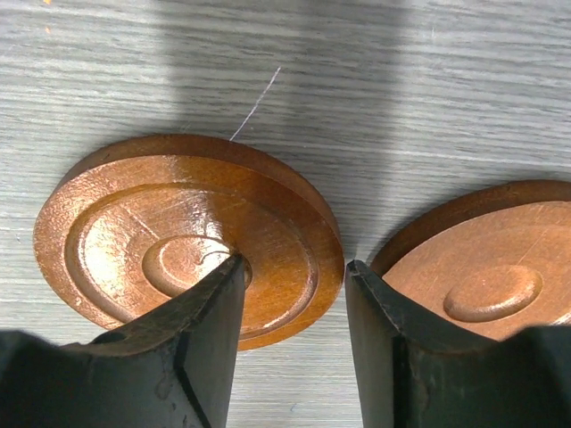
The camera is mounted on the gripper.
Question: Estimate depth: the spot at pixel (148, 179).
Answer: Approximately 11 centimeters.

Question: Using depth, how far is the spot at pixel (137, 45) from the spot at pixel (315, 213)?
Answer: Approximately 7 centimeters.

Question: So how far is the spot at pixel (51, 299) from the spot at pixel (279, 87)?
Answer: Approximately 14 centimeters.

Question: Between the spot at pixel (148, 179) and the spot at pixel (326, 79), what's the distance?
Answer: Approximately 6 centimeters.

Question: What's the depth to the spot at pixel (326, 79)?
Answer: Approximately 10 centimeters.

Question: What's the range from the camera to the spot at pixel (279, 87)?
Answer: Approximately 11 centimeters.

